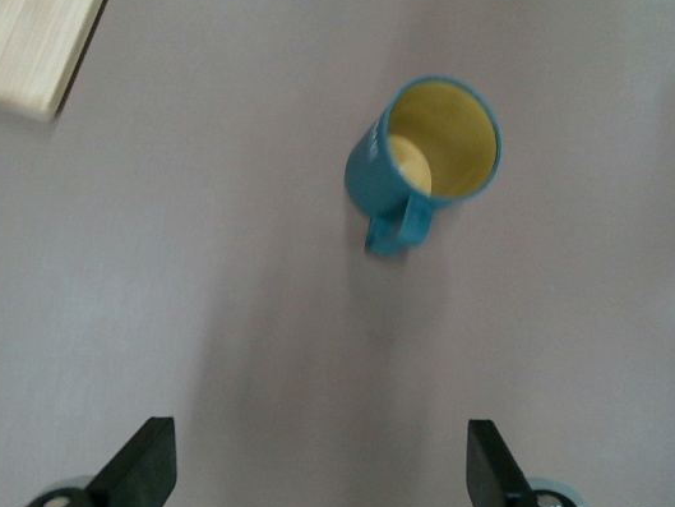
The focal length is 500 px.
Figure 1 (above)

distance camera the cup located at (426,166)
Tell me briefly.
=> The cup located at (426,166) sits about 0.370 m away.
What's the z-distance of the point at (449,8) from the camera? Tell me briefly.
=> It's 0.434 m away.
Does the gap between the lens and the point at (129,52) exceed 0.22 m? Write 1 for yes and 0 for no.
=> 1
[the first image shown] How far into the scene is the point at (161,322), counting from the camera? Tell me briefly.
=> It's about 0.330 m away.
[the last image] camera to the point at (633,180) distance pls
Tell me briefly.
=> Estimated at 0.464 m.
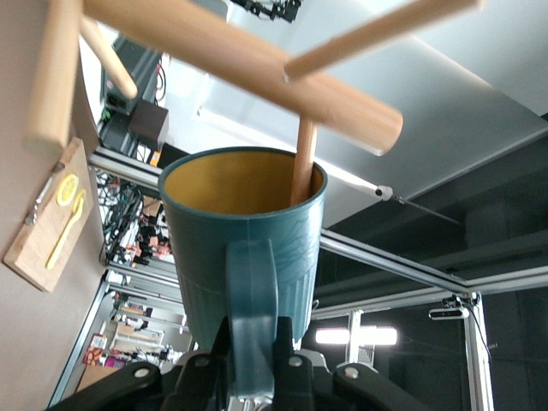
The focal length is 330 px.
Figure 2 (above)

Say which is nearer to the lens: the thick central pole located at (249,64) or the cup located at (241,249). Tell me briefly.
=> That would be the cup.
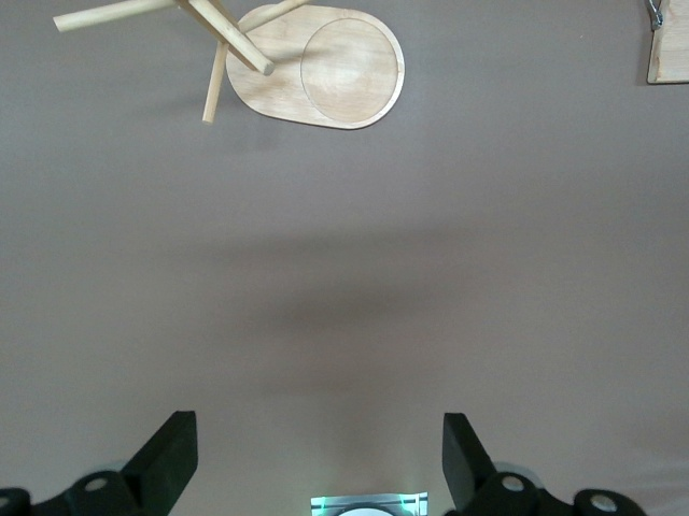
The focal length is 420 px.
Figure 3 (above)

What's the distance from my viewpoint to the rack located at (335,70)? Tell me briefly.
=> Somewhere near 0.505 m.
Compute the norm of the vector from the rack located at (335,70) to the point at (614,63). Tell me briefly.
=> ~0.350 m
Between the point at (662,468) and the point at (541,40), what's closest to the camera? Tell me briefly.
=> The point at (541,40) is in front.
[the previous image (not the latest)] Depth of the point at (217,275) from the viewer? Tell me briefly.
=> 0.139 m.
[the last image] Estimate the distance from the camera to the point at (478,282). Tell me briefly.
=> 0.591 m from the camera.
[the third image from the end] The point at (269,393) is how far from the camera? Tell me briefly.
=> Somewhere near 0.342 m.
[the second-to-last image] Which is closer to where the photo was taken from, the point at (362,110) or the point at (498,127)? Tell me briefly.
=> The point at (362,110), I think.
